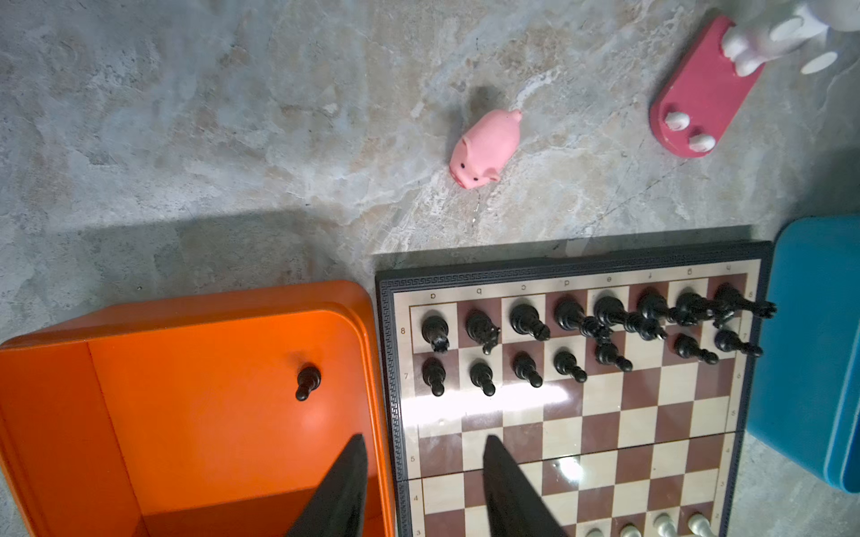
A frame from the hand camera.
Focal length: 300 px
1. Which image half, left or right, should the arm drop a lid in so it is on the other side from the part of the orange tray near (159, 435)?
Right.
2. For a narrow frame that holds only half the photo, right or left, which half should go in so the part of the board near (622, 446) is included?
Right.
3. Suppose the pink toy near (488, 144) is centered in the frame; which way should the camera turn to center the black pawn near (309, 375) instead, right or left?
Left.
4. False or true: from the camera, it is false that the pink toy is left of the black pawn?
True.
